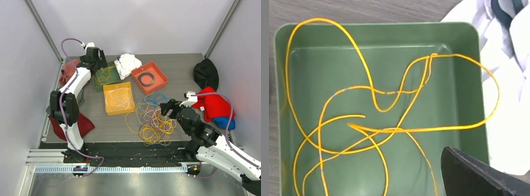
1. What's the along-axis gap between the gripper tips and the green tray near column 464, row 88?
0.134 metres.
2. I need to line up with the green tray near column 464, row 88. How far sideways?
Right by 0.109 metres.
